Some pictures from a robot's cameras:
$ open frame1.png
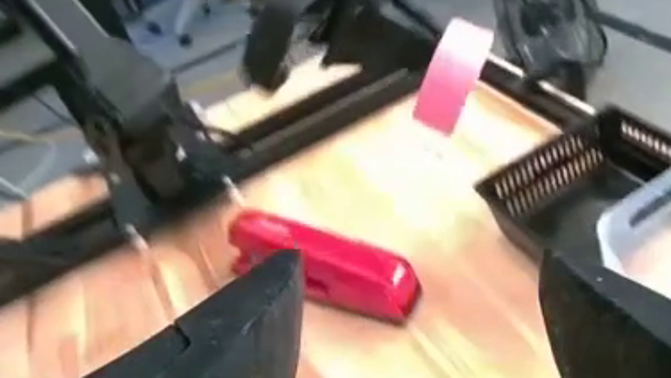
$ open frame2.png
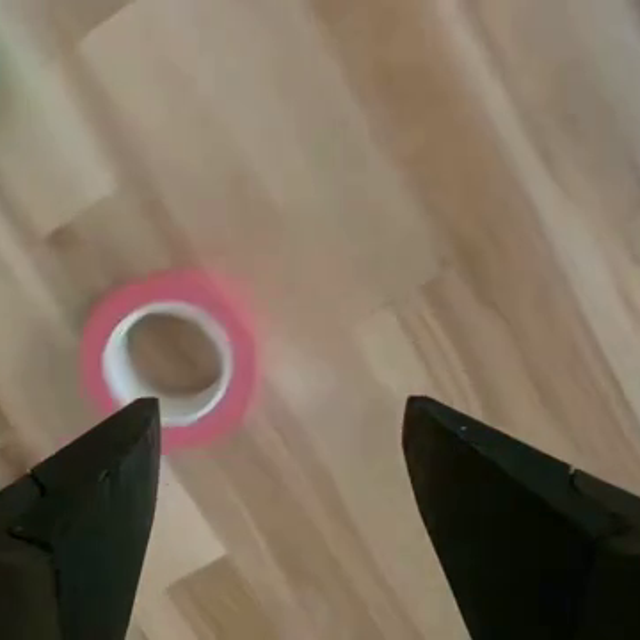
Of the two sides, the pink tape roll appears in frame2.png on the left.
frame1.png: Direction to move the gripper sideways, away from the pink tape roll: left.
